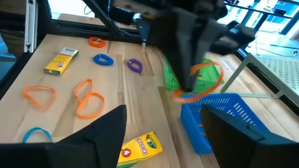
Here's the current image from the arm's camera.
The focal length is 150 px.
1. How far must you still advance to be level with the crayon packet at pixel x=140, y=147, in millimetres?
approx. 107 millimetres
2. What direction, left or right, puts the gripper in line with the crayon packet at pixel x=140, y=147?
left
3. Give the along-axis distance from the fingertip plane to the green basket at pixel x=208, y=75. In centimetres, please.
approx. 33.5 centimetres
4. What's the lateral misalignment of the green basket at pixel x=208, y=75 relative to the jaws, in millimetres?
right by 154 millimetres
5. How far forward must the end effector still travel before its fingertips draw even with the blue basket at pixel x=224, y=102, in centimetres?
approx. 22.4 centimetres
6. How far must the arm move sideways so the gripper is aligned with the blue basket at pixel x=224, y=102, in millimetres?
right by 160 millimetres
